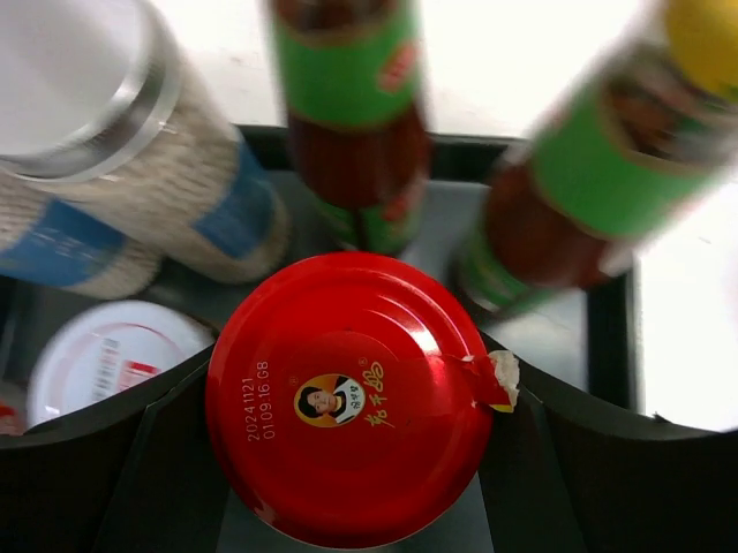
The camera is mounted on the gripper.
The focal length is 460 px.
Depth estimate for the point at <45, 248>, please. 6.9 inches
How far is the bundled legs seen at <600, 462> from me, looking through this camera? No bundled legs in view
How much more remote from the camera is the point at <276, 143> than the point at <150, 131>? 5.0 inches
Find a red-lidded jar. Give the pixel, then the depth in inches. <352, 398>, 3.6 inches
